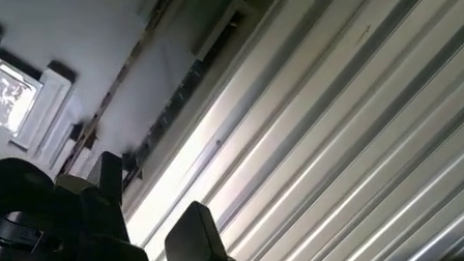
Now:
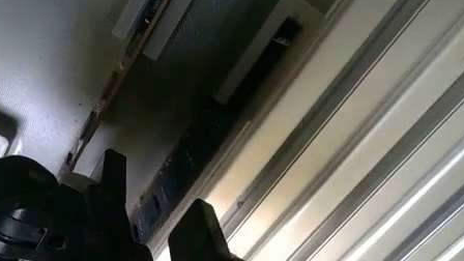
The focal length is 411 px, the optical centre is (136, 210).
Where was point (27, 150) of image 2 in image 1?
[80, 92]
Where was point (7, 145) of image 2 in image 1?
[70, 86]
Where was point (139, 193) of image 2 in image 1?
[150, 124]
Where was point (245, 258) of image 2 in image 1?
[221, 178]
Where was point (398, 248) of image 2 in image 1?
[328, 175]
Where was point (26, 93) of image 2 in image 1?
[83, 55]
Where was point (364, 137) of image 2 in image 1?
[298, 92]
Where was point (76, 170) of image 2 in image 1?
[110, 106]
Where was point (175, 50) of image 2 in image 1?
[174, 30]
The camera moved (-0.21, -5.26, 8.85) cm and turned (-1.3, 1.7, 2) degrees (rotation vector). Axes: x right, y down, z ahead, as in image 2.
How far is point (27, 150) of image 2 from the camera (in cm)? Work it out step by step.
In image 1: (80, 92)
Lens distortion: small
With the camera's turn undone = (80, 92) rotated by (1.3, -1.7, -2) degrees = (63, 84)
Parallax in y = 84 - 150 = -66 px
Pixels from centre = 84 - 210 = -126 px
Depth = (focal length * move down - pixels from centre * move ahead) / parallax = (411 * (-5.26) - (-126) * 8.85) / (-66) = (-2161.86 - (-1115.1)) / (-66) = -1046.76 / (-66) = 15.9 cm
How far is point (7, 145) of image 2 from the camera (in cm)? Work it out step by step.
In image 1: (70, 86)
Lens distortion: small
With the camera's turn undone = (70, 86) rotated by (1.3, -1.7, -2) degrees = (52, 78)
Parallax in y = 78 - 145 = -67 px
Pixels from centre = 78 - 210 = -132 px
Depth = (focal length * move down - pixels from centre * move ahead) / parallax = (411 * (-5.26) - (-132) * 8.85) / (-67) = (-2161.86 - (-1168.2)) / (-67) = -993.66 / (-67) = 14.8 cm
